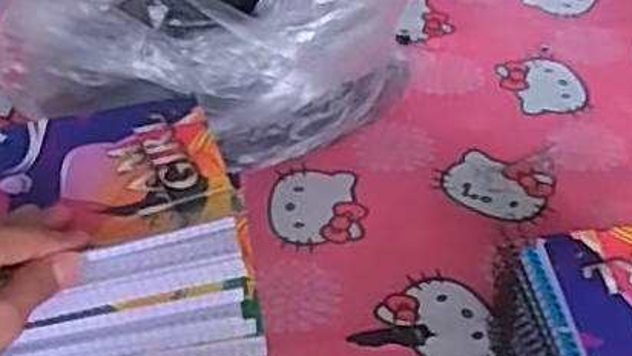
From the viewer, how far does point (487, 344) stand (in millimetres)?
608

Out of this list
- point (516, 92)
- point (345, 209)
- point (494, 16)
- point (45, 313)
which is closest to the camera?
point (45, 313)

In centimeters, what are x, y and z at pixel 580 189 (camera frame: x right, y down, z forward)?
(21.4, 0.9, 72.1)

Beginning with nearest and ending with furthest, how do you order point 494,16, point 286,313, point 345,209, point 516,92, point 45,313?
1. point 45,313
2. point 286,313
3. point 345,209
4. point 516,92
5. point 494,16

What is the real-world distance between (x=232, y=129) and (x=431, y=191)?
0.538ft

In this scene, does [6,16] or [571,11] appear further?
[571,11]

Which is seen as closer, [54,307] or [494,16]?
[54,307]

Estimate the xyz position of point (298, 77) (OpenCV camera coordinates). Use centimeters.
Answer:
(-1.3, -7.4, 66.4)

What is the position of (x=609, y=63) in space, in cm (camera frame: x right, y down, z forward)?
(27.9, -10.8, 84.3)

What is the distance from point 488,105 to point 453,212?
142 mm

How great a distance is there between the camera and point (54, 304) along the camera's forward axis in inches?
19.69

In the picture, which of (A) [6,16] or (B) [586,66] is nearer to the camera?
(A) [6,16]

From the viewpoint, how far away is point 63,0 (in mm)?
663

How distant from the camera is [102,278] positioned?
1.661 ft

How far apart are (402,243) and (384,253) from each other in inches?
0.70

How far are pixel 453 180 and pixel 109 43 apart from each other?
28.5 cm

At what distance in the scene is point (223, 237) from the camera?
0.518m

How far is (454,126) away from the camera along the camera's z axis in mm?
774

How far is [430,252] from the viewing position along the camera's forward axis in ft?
2.197

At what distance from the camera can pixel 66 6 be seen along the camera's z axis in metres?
0.665

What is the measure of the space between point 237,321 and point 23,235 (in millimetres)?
128

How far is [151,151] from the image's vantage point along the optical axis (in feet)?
1.926

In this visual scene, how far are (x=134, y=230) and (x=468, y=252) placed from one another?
25.9 cm
